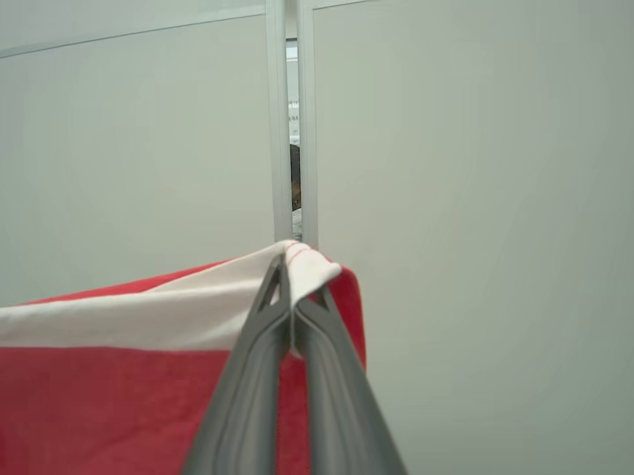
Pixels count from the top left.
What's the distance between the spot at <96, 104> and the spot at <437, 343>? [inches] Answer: About 33.5 inches.
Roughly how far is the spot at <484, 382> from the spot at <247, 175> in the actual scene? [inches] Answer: I'd say 24.2 inches.
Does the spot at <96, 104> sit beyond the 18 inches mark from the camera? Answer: Yes
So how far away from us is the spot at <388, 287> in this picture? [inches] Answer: That's 26.2 inches.
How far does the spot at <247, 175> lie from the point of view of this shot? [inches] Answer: 25.6 inches from the camera.
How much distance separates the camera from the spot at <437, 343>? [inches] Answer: Looks like 26.1 inches.
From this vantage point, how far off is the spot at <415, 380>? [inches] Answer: I'd estimate 26.3 inches.
